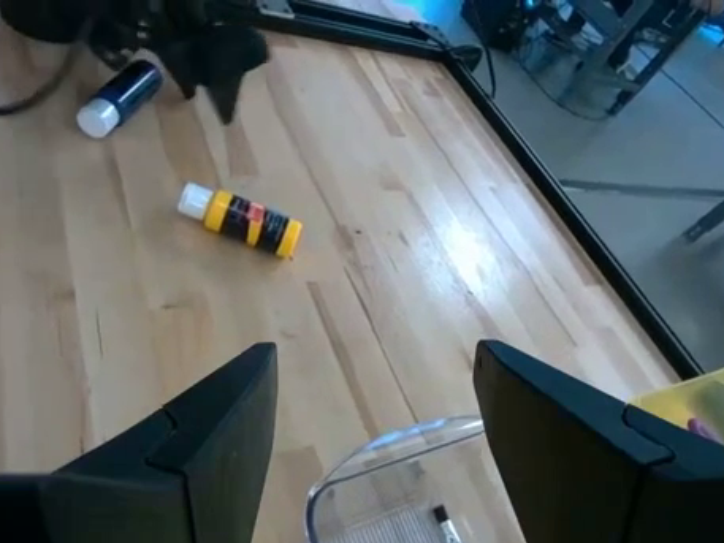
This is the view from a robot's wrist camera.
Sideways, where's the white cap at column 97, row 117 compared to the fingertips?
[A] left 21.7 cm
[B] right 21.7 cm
A

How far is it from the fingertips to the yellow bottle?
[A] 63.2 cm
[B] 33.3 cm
B

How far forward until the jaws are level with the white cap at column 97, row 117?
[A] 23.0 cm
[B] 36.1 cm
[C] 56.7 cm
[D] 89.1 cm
B

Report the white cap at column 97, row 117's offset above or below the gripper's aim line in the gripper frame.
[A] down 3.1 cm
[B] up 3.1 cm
B

